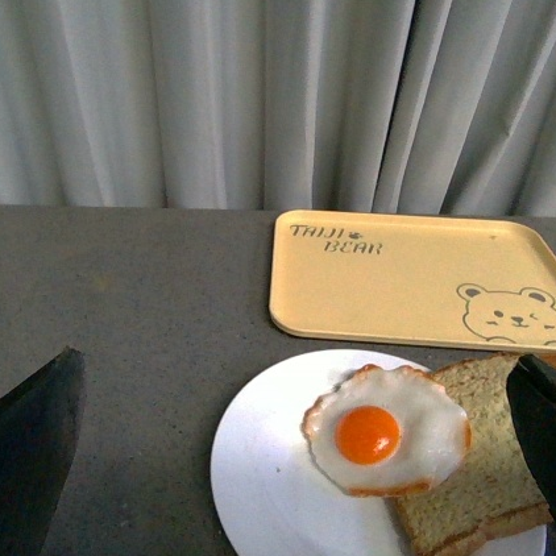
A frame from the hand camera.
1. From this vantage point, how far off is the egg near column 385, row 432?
33.0 centimetres
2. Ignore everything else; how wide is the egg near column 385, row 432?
9.4 centimetres
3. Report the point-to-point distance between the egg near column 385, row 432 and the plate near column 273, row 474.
8.1 centimetres
